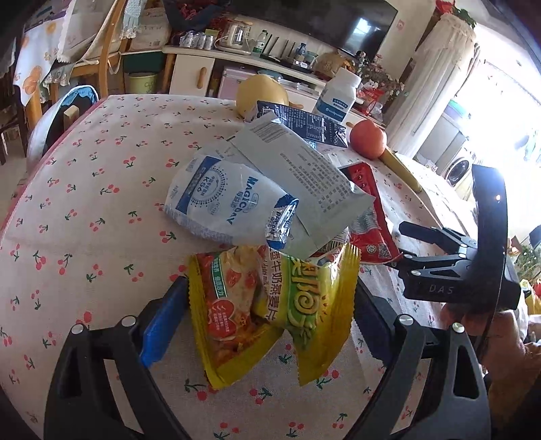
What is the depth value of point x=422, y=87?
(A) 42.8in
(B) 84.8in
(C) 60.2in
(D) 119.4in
(A) 42.8in
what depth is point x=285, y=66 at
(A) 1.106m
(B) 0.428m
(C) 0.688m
(A) 1.106m
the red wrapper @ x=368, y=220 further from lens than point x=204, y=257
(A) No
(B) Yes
(B) Yes
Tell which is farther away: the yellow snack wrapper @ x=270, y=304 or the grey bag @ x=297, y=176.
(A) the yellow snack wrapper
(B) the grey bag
(B) the grey bag
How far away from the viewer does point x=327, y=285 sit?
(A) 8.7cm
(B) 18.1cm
(A) 8.7cm
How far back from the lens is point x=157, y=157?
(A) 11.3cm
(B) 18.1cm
(B) 18.1cm
